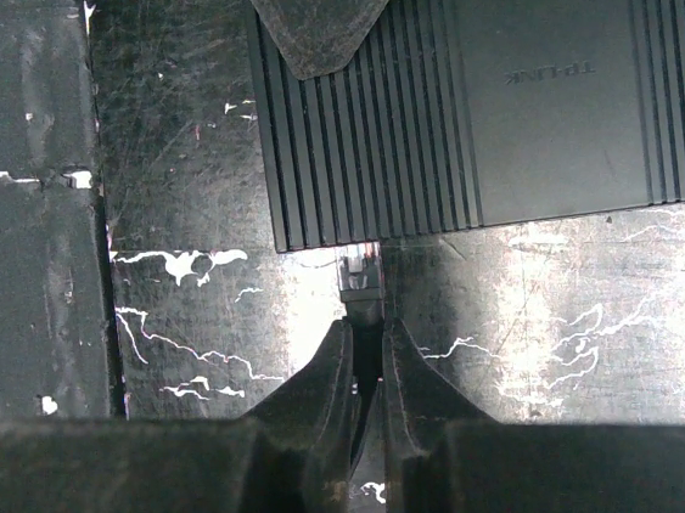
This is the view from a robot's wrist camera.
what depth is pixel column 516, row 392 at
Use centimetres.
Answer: The camera sees pixel column 516, row 392 at a depth of 15.6 centimeters.
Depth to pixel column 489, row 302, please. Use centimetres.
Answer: In this image, the depth of pixel column 489, row 302 is roughly 15.4 centimeters.
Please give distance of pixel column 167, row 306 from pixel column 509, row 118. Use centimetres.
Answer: Going straight from pixel column 167, row 306 to pixel column 509, row 118 covers 11.7 centimeters.
